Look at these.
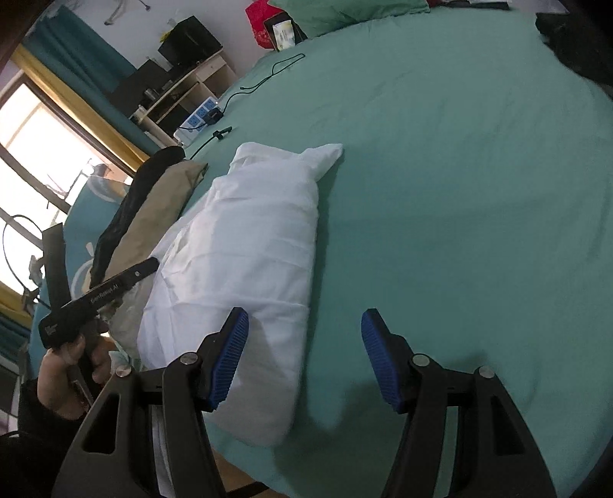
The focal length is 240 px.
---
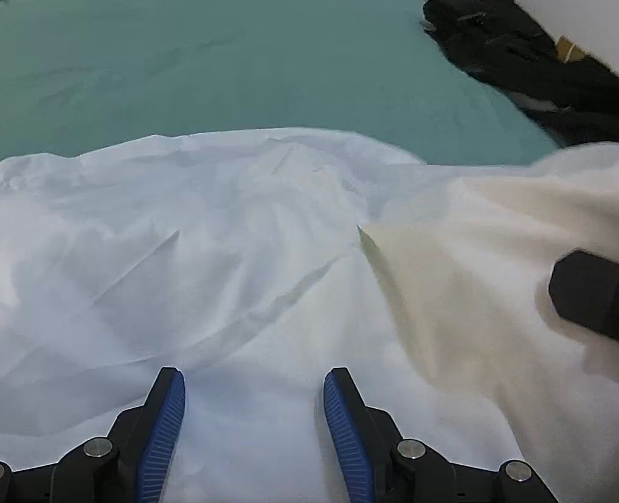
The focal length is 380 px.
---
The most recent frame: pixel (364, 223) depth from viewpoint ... 18 centimetres
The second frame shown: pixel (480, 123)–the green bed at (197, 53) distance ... 30 centimetres
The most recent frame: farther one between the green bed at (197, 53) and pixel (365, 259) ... The green bed at (197, 53)
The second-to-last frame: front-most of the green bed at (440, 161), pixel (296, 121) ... The green bed at (440, 161)
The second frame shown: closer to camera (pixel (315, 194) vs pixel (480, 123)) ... Pixel (315, 194)
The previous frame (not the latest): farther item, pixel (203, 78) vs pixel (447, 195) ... Pixel (203, 78)
